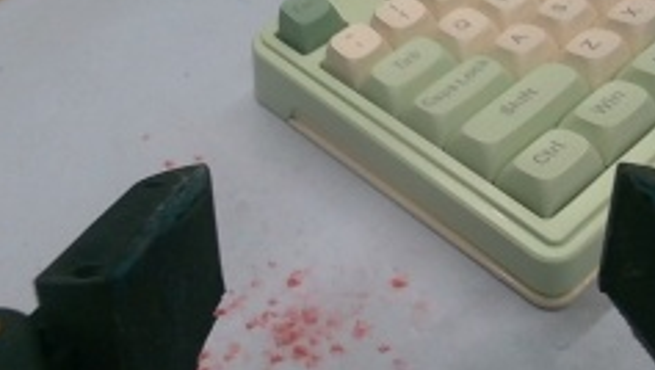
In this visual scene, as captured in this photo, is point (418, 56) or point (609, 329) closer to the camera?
point (609, 329)

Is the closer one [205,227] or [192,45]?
[205,227]

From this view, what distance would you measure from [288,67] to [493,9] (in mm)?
69

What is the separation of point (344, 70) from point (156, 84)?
0.117 m

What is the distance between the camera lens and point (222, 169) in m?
0.225

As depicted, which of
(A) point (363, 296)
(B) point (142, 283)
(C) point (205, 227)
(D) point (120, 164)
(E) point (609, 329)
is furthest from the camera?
(D) point (120, 164)

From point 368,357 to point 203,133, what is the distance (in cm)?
12.4

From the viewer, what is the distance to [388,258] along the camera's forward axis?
17.6cm

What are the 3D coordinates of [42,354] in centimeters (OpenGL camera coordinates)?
(-3.4, -2.1, -7.4)

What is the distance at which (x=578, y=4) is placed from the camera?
7.17 inches

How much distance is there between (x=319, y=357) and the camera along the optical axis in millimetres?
160

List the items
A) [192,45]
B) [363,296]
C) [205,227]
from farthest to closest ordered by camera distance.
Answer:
1. [192,45]
2. [363,296]
3. [205,227]

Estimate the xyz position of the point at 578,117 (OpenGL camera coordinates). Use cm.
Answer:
(6.5, 1.8, -15.3)

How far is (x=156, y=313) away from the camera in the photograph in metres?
0.085

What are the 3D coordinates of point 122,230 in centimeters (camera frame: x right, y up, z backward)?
(-2.9, -0.7, -8.8)

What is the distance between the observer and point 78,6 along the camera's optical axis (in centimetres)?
35.3

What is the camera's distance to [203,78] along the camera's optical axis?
27.0 centimetres

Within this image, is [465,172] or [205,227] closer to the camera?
[205,227]

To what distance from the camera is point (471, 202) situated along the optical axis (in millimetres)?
153

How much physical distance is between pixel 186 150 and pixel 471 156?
122 mm

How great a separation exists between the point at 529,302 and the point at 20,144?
225 millimetres

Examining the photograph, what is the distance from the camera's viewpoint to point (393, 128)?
17.5cm

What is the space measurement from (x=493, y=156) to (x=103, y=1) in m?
0.272
